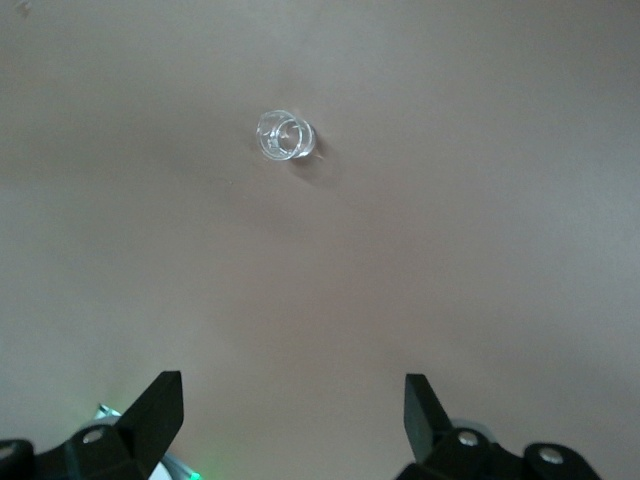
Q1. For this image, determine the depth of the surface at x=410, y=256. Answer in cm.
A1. 43.7 centimetres.

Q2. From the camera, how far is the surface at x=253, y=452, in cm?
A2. 54.7 centimetres.

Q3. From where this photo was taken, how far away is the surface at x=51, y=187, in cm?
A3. 54.0 centimetres.

